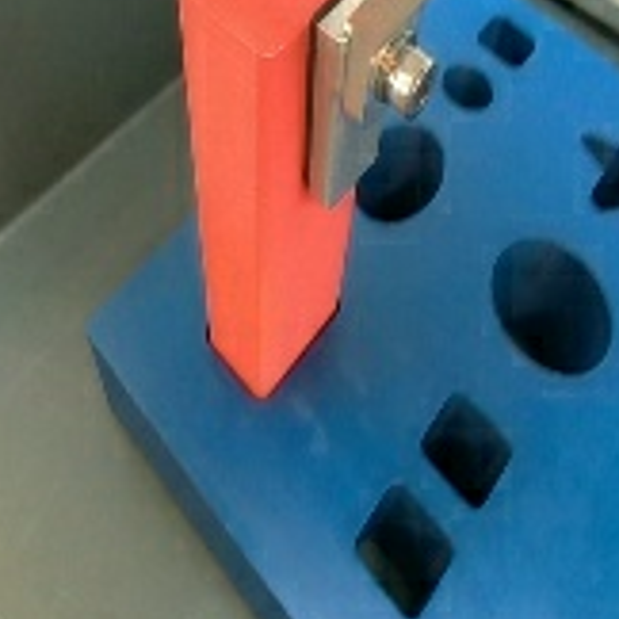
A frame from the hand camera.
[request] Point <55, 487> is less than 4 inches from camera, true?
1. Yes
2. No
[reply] 2. No
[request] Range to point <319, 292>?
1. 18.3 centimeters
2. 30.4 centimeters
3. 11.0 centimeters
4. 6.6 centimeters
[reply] 1. 18.3 centimeters
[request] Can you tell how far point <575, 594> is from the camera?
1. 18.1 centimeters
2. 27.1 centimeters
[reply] 1. 18.1 centimeters
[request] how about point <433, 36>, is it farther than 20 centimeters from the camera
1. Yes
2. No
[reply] 1. Yes
